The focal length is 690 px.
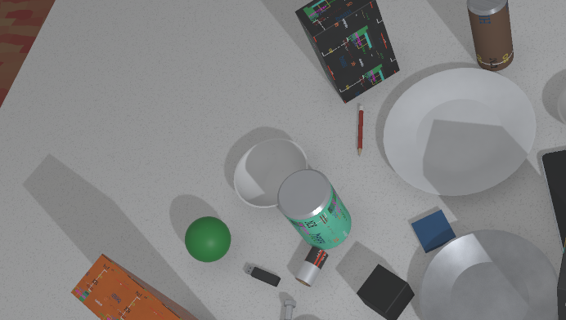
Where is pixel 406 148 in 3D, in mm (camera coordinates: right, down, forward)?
(177, -16, 983)

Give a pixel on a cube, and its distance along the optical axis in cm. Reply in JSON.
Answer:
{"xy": [385, 293], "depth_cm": 84.7}

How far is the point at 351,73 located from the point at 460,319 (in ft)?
1.296

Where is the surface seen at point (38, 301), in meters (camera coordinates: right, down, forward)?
(-0.385, 0.224, 1.090)

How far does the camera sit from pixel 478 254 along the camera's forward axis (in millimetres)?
871

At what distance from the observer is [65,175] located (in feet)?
3.960

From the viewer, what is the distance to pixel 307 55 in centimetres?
115.1

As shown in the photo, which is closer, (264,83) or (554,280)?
(554,280)

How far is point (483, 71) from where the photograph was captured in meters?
0.992

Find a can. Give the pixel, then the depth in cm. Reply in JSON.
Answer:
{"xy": [491, 27], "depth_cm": 92.1}

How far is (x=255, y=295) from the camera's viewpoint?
96.2 cm

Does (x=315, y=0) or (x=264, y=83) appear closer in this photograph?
(x=315, y=0)

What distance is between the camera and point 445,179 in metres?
0.938

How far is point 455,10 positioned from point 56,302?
78.1 centimetres

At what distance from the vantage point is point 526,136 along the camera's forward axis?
3.020ft

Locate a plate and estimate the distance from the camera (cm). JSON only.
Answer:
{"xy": [489, 295], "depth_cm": 84.4}

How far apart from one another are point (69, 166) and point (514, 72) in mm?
759

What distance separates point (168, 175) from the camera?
1.126m

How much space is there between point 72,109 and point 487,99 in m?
0.750
